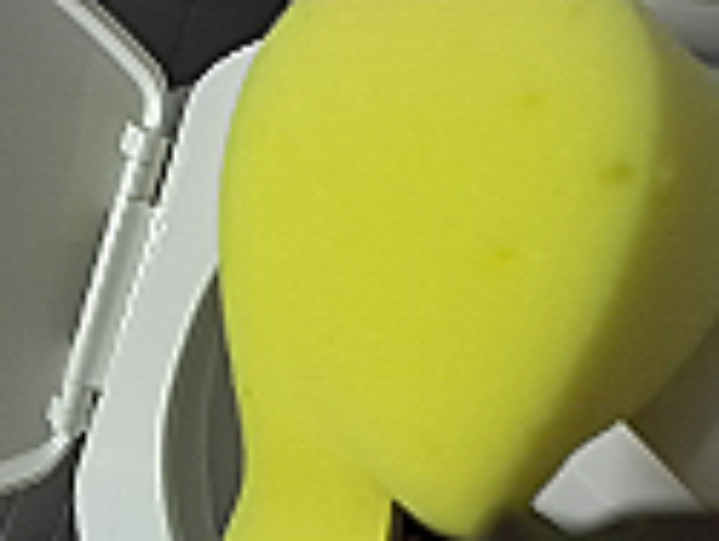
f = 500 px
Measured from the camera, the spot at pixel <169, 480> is 29.0cm away.
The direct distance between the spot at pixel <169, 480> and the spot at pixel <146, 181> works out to 17.9cm.
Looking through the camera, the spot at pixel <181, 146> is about 29.7cm away.
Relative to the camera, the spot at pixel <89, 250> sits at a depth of 31.7cm.
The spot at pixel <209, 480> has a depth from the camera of 31.4cm.
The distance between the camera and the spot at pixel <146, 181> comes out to 30.6cm.
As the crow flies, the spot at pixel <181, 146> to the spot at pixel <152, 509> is 21.2cm.
